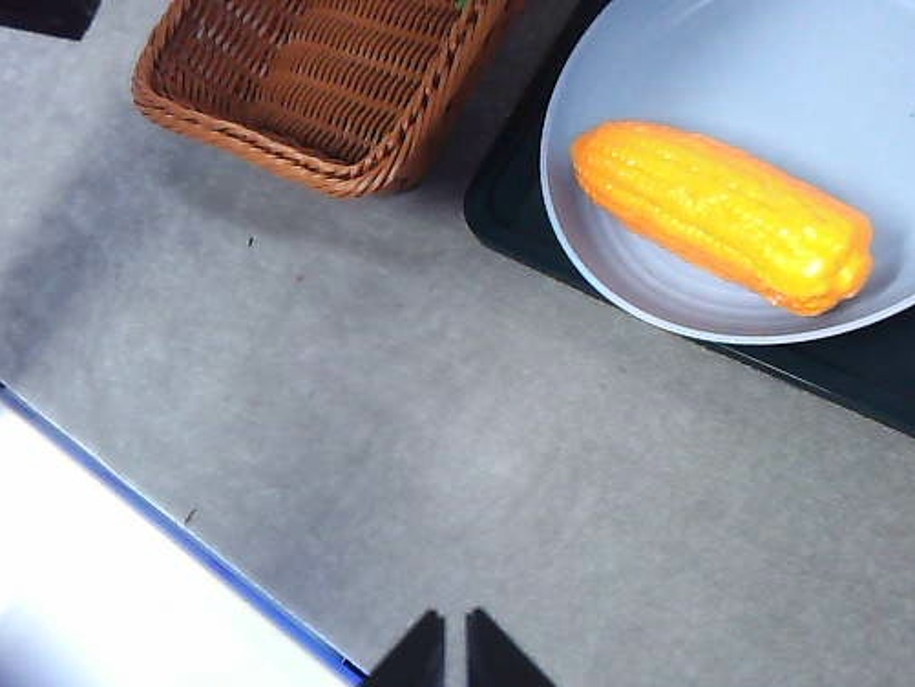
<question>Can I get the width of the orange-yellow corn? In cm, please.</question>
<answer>4.7</answer>
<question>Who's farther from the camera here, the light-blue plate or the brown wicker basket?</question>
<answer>brown wicker basket</answer>
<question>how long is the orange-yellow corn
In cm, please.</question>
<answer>13.5</answer>
